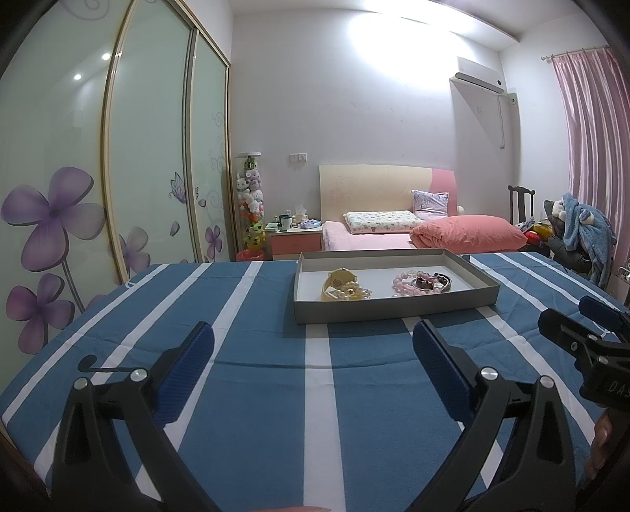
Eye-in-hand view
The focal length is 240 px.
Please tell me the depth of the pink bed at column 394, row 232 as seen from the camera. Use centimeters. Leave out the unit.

191

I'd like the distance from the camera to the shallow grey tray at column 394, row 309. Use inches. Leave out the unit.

12

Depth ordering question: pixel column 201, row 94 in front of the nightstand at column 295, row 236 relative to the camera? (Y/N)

Y

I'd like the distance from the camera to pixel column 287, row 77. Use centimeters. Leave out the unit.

193

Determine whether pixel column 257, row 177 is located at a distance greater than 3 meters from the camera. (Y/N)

N

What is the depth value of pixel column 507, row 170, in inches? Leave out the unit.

87

